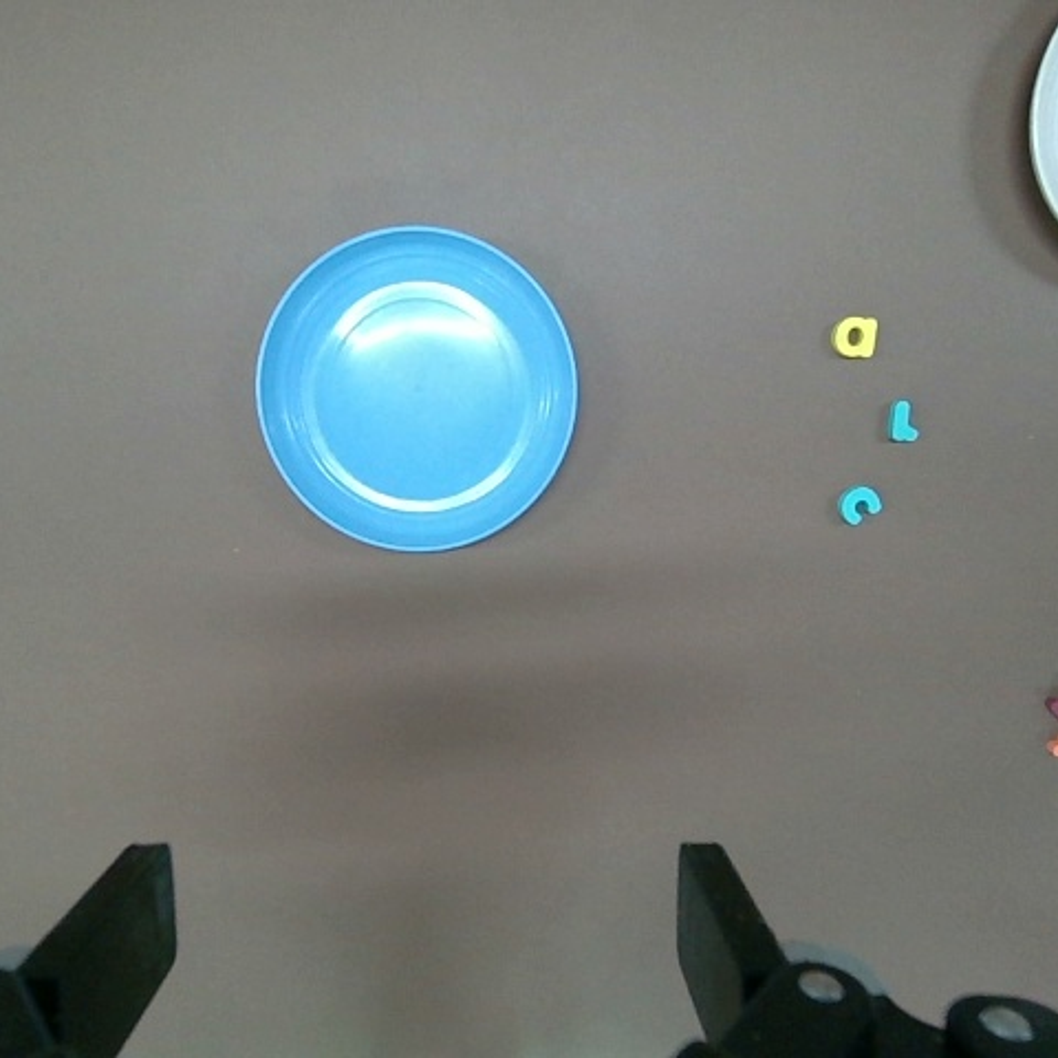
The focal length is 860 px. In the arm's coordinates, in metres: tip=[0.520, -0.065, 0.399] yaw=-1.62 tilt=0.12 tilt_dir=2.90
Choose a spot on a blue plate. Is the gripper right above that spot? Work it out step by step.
Blue plate: pixel (415, 373)
Going straight down, the gripper lands at: (480, 510)
Offset right in the image ≈ -0.039 m
Offset up in the image ≈ 0.086 m
Image right, in the arm's axes = (cos(yaw), sin(yaw)) = (cos(-1.62), sin(-1.62)) = (-0.049, -0.999)
Image up, in the arm's axes = (-sin(yaw), cos(yaw)) = (0.999, -0.049)
Move = offset right × image right + offset up × image up = -0.039 × (-0.049, -0.999) + 0.086 × (0.999, -0.049) = (0.088, 0.035) m
New position = tip + move = (0.520, -0.065) + (0.088, 0.035) = (0.608, -0.030) m
Length of the move = √(0.088² + 0.035²) = 0.095 m
Lined up (within 0.02 m)? 0.095 ≥ 0.02, so no
